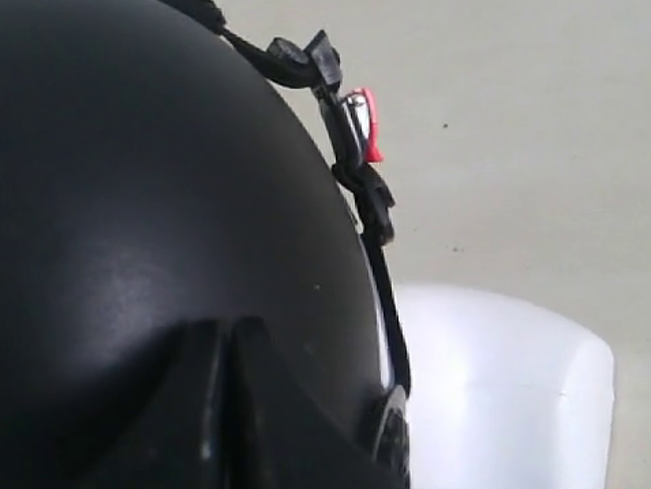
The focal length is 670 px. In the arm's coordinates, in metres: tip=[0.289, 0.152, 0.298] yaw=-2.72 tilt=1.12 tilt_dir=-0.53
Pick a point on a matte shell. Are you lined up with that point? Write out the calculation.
Matte shell: at (40, 163)
Going straight down, the gripper lands at: (224, 368)
Error right in the picture ≈ 0.002 m
Error up in the picture ≈ 0.026 m
Picture right, in the arm's axes = (cos(yaw), sin(yaw)) = (cos(-2.72), sin(-2.72)) = (-0.912, -0.409)
Picture up, in the arm's axes = (-sin(yaw), cos(yaw)) = (0.409, -0.912)
Move = error right × picture right + error up × picture up = 0.002 × (-0.912, -0.409) + 0.026 × (0.409, -0.912) = (0.009, -0.025) m
Goal = tip + move = (0.289, 0.152) + (0.009, -0.025) = (0.298, 0.127) m
Length of the move = √(0.009² + (-0.025)²) = 0.027 m
Lined up (within 0.02 m)? 0.027 ≥ 0.02, so no
